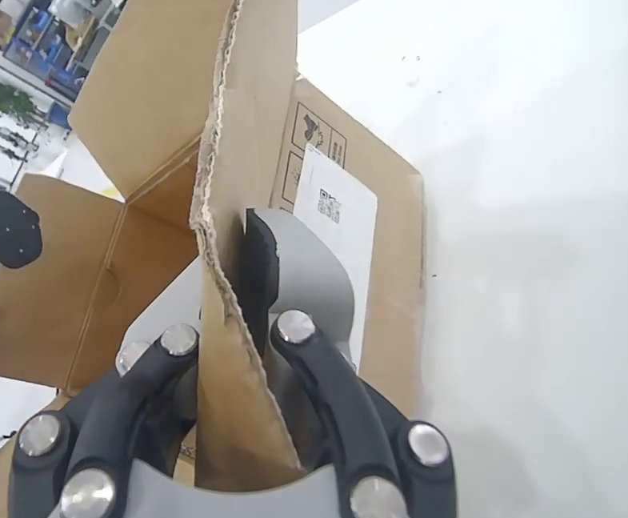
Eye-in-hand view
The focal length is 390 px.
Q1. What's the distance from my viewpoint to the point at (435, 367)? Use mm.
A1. Approx. 305 mm

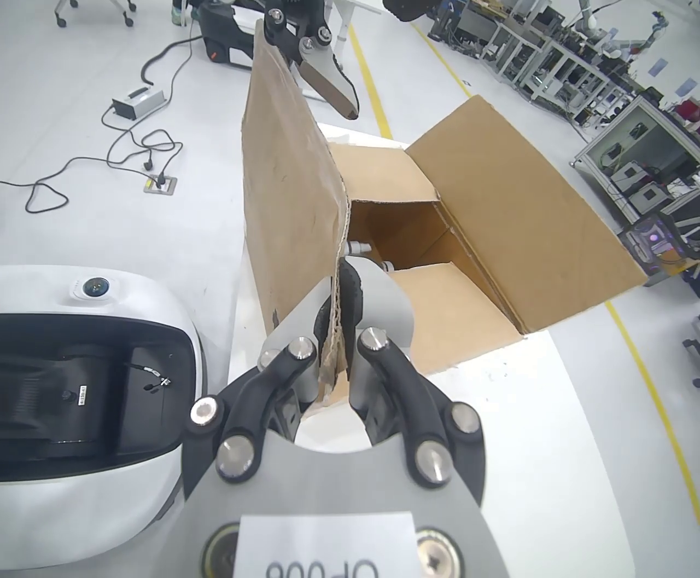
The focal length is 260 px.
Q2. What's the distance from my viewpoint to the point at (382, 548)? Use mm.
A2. Approx. 43 mm

